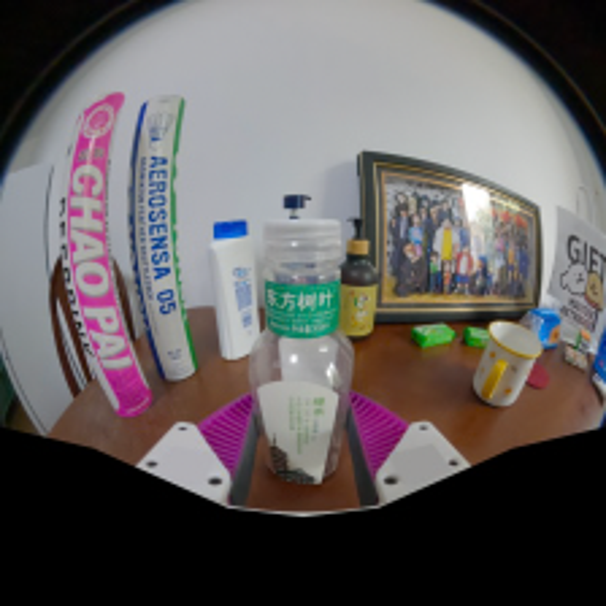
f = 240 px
The camera sees the brown wooden table near (x=461, y=393) at a depth of 0.247 metres.
Looking through the camera, the green label near (x=304, y=309) is about 0.102 metres away.
Of point (x=169, y=301) and point (x=420, y=439), the camera is farther from point (x=169, y=301).
Measured point to point, the brown wooden table near (x=461, y=393) and point (x=179, y=196) are 0.658 metres apart.
The distance between the lens and point (x=201, y=236) is 0.489 metres.
A string stretched from the green label near (x=304, y=309) to point (x=417, y=431) would measure 0.078 metres.
Measured from the camera, point (x=179, y=196) is 0.456 metres away.
The distance of point (x=201, y=236) from point (x=423, y=131) is about 0.583 metres.
